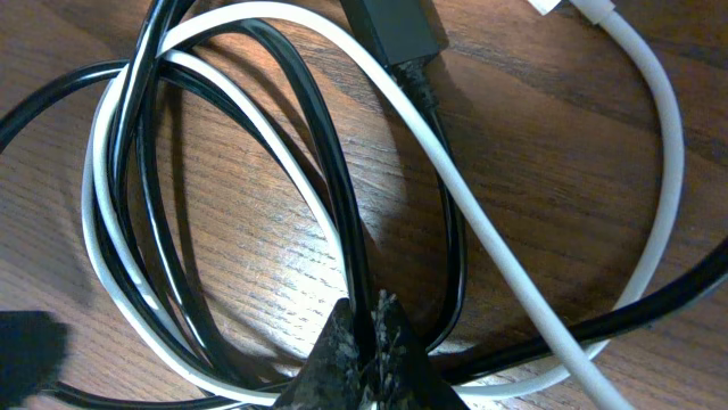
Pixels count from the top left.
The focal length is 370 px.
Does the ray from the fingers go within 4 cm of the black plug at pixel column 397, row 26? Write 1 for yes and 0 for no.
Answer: 0
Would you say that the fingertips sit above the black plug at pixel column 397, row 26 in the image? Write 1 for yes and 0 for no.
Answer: 0.
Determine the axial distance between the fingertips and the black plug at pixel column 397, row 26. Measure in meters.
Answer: I'd say 0.017 m.
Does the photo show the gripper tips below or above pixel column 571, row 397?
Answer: The gripper tips appear above pixel column 571, row 397 in the photo.
